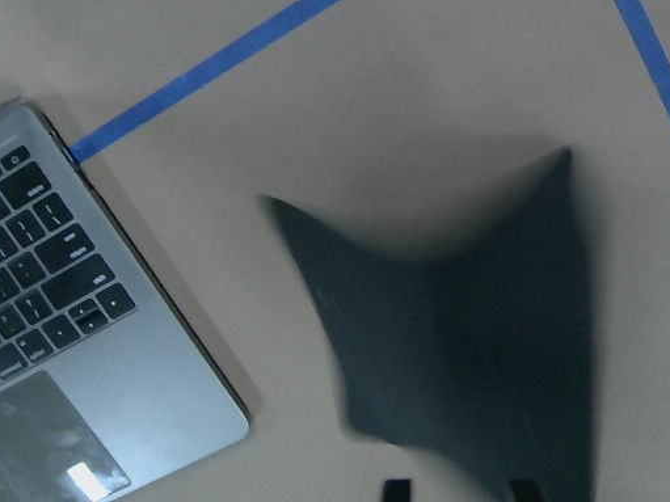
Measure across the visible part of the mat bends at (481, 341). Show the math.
True size ≈ 13.6 cm
Edges: (339, 364), (593, 323)
Size in pixels = √((593 - 339)² + (364 - 323)²) = 257 px
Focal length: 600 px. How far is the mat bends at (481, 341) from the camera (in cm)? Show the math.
Depth = focal length × true size / size in pixels = 600 × 13.6 / 257 = 31.8 cm
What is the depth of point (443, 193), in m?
0.300
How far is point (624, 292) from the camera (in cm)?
30.6
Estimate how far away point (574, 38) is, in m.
0.277
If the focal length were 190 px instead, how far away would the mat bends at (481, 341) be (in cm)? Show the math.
Depth = focal length × true size / size in pixels = 190 × 13.6 / 257 = 10.1 cm
